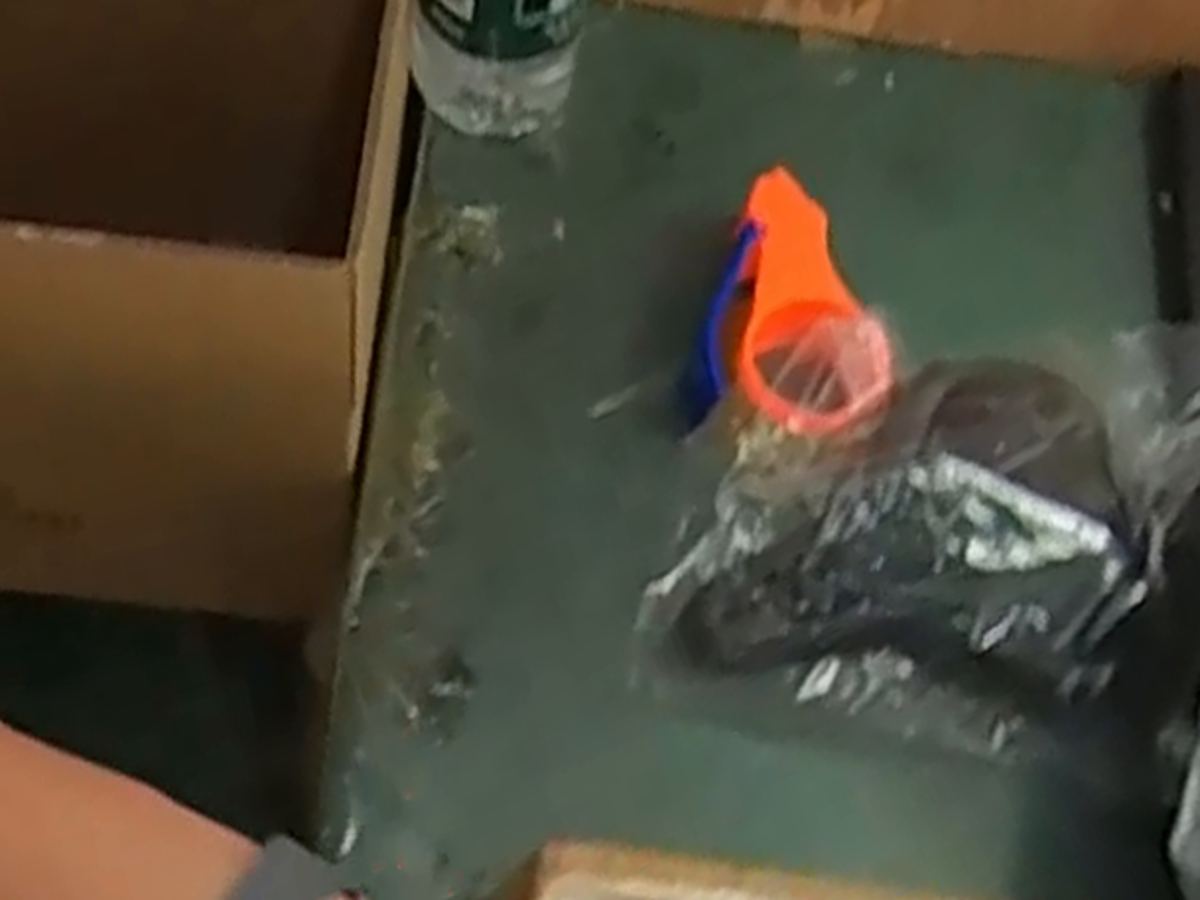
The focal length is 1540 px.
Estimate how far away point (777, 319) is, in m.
0.79
